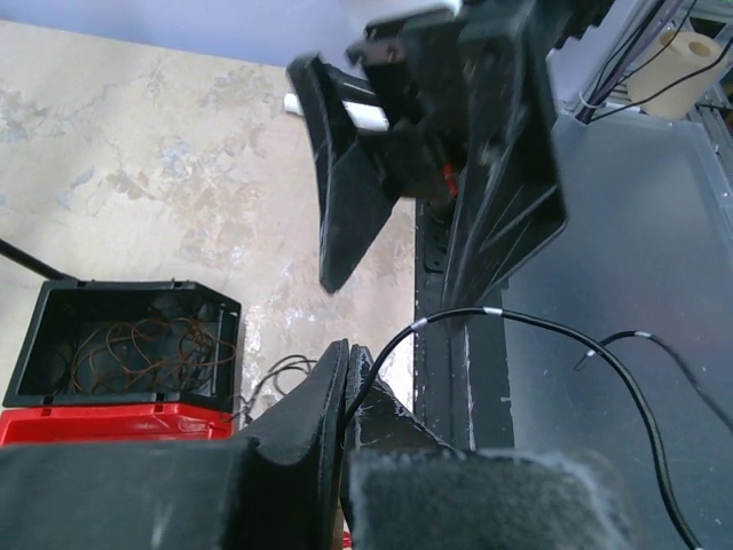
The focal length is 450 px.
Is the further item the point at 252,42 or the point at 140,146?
the point at 252,42

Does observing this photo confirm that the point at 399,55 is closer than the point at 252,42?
Yes

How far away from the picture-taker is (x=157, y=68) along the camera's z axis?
69.4cm

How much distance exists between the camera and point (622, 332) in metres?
0.572

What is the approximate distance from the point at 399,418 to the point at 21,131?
0.738 m

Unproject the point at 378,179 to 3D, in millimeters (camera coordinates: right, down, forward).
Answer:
(3, -58, 260)

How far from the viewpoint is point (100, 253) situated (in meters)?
0.528

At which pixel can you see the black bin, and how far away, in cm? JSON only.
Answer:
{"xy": [132, 287], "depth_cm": 43.5}

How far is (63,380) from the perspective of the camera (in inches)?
17.26

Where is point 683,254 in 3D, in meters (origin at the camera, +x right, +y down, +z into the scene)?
(0.460, -0.035, 0.656)

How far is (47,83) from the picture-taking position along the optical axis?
2.118ft

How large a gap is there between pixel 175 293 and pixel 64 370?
0.133 metres

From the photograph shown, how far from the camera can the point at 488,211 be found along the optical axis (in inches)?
7.27

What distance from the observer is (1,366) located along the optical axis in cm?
45.2

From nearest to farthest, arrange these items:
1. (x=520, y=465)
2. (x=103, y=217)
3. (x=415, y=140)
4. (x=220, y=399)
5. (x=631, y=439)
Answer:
(x=520, y=465) → (x=415, y=140) → (x=220, y=399) → (x=631, y=439) → (x=103, y=217)

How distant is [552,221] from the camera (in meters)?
0.208

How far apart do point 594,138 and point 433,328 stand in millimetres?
480

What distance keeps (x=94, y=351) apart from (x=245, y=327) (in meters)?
0.157
